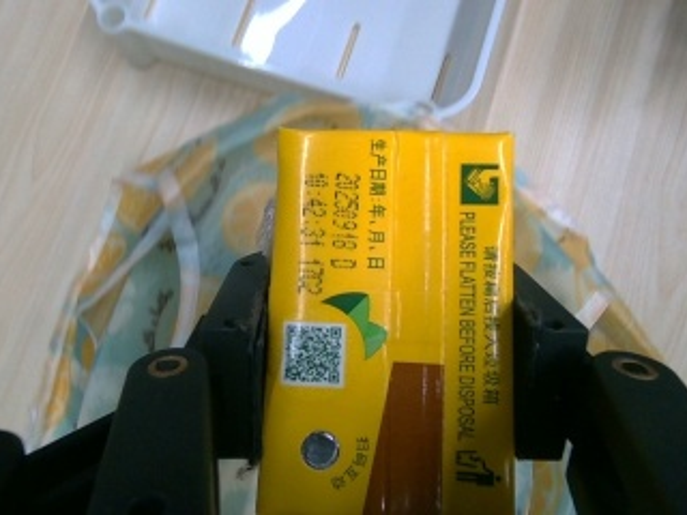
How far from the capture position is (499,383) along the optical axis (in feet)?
0.259

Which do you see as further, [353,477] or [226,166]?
[226,166]

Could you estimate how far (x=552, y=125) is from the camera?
26.8 centimetres

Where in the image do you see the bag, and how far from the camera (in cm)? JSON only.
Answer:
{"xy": [144, 258], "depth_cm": 19.2}

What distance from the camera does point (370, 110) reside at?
0.645ft

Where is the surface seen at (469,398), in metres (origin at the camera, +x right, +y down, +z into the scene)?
(0.021, 0.023, 0.078)

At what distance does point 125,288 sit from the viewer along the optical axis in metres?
0.191

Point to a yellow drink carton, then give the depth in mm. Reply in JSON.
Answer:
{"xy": [391, 322], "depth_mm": 79}

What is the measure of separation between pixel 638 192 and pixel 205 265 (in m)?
0.239

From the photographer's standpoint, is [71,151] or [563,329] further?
[71,151]

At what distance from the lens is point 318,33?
270 mm

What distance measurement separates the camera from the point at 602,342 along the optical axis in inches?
8.07

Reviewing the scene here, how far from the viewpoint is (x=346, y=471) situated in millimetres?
76

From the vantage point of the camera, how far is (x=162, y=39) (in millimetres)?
232

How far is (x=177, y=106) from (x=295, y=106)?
11.1 centimetres

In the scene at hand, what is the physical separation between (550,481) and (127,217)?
0.221 meters

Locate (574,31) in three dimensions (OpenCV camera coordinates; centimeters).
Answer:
(13.5, -13.3, 27.6)

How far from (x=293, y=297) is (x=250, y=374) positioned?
0.015m

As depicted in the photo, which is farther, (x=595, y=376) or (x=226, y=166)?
(x=226, y=166)
